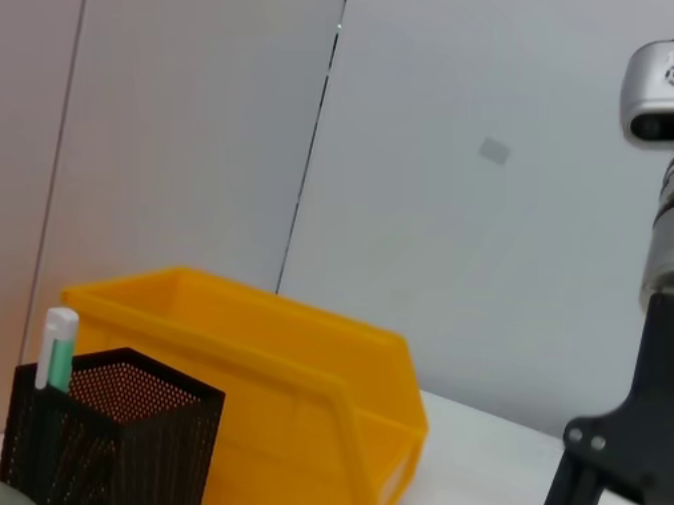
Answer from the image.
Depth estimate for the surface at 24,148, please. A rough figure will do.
20 inches or so.

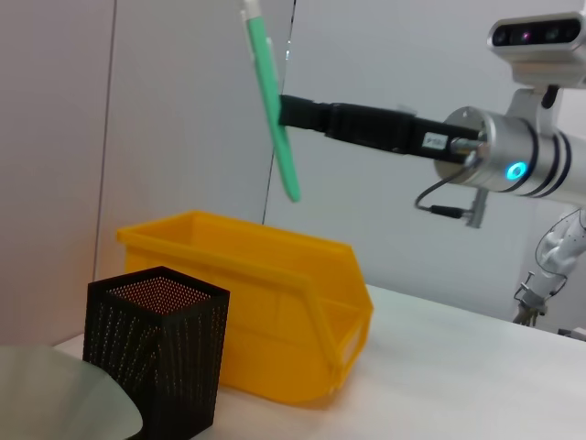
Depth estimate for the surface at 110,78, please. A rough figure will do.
20 inches or so.

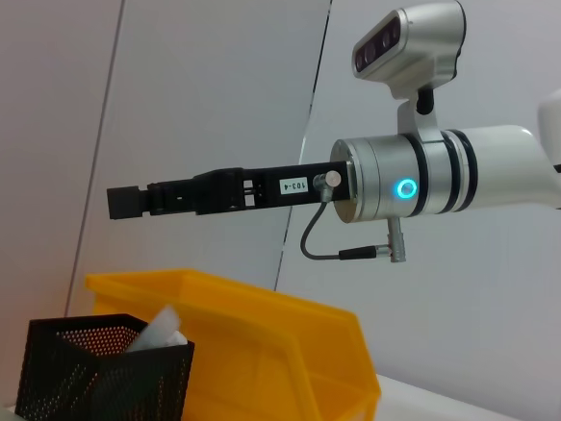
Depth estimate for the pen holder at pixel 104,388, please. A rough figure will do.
12 inches or so.

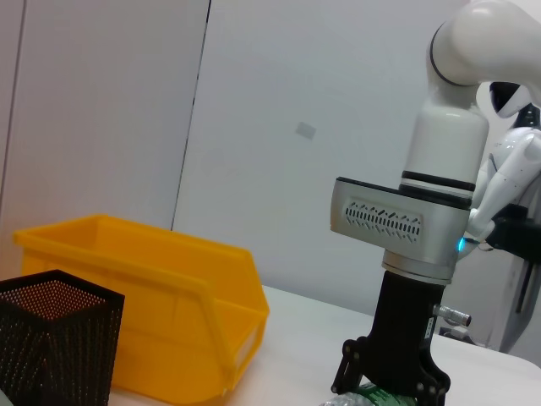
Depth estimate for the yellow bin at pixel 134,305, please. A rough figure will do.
17 inches or so.

